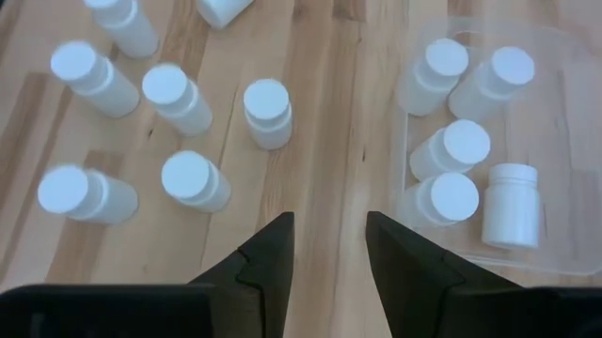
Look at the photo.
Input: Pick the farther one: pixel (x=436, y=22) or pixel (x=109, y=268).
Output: pixel (x=436, y=22)
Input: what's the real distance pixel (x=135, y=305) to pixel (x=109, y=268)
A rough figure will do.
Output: roughly 11 in
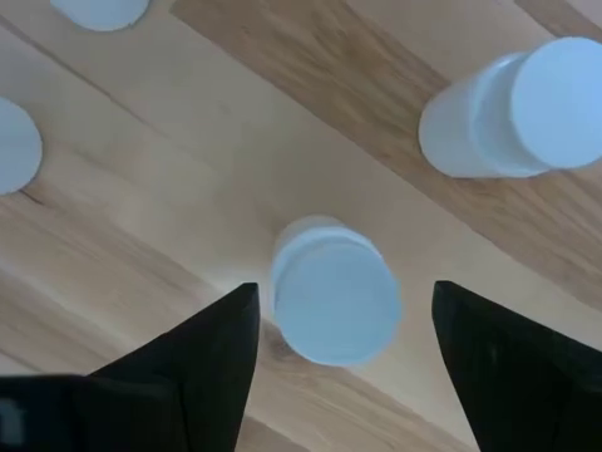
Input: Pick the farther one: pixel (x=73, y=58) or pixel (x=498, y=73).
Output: pixel (x=73, y=58)
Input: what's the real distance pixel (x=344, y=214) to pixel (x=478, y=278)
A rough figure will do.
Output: roughly 3 in
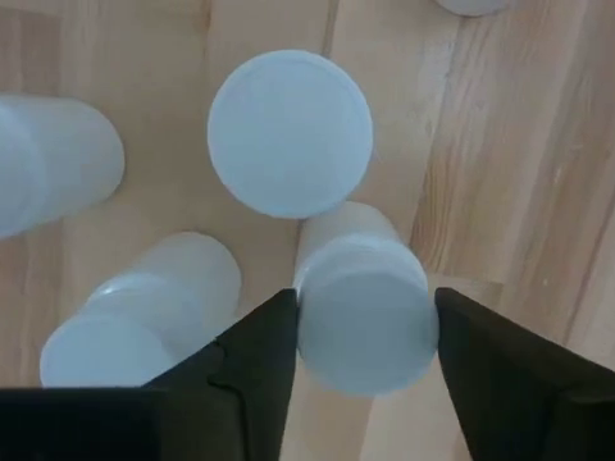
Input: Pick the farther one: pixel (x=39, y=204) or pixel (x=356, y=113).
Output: pixel (x=39, y=204)
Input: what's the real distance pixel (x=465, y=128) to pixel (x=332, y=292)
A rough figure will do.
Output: roughly 4 in
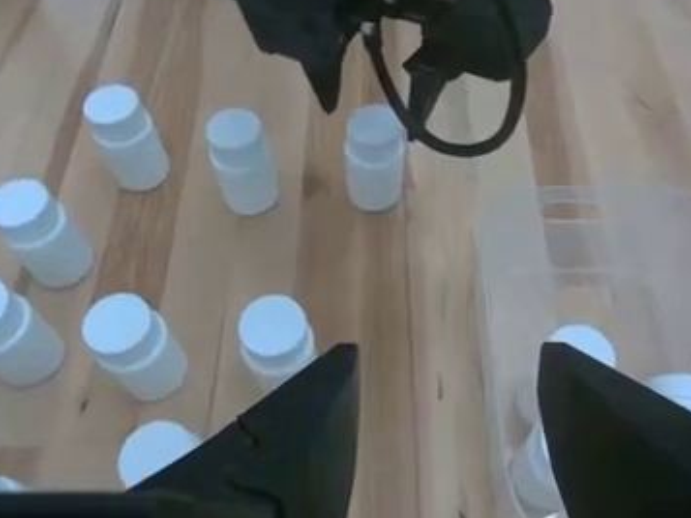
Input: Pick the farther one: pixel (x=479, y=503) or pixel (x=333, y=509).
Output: pixel (x=479, y=503)
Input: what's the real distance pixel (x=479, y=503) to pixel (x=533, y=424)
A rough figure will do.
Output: roughly 2 in
